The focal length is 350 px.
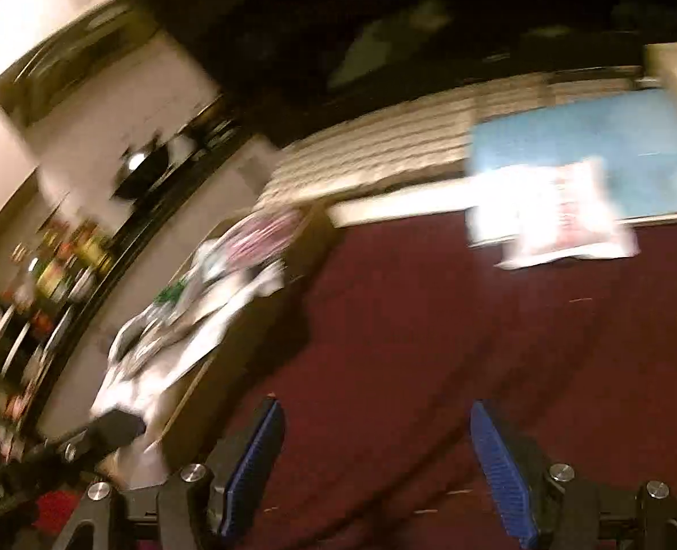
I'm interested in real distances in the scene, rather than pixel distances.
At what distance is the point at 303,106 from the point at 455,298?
334 millimetres

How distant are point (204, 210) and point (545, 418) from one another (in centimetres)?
116.2

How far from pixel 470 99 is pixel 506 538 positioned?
33.2 cm

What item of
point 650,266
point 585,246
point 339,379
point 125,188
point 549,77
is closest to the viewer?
point 650,266

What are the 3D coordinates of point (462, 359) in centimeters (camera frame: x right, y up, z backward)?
(6.1, -4.1, -16.3)

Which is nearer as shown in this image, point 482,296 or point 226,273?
point 482,296

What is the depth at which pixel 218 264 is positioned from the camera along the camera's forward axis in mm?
269

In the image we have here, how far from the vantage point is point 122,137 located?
4.239 feet

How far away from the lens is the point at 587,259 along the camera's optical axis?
0.514 feet

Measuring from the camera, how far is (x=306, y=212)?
1.082 feet

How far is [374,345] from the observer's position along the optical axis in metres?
0.20

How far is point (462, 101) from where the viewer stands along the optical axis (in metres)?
0.29

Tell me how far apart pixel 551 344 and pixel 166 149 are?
1.38 meters

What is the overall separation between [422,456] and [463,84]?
1.083 feet

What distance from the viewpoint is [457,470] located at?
125 mm

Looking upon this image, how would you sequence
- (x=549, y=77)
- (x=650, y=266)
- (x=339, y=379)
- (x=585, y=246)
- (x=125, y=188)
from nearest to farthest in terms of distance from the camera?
(x=650, y=266) → (x=585, y=246) → (x=339, y=379) → (x=549, y=77) → (x=125, y=188)

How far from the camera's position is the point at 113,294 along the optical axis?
0.89 m

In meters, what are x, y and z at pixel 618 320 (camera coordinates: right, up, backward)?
(0.129, -0.018, -0.125)

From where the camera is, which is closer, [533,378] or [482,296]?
[533,378]

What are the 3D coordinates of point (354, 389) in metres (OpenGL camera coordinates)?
(0.008, -0.063, -0.189)

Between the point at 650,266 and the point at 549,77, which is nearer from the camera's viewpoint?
the point at 650,266

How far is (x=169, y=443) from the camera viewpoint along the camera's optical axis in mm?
197

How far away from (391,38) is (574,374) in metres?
0.33
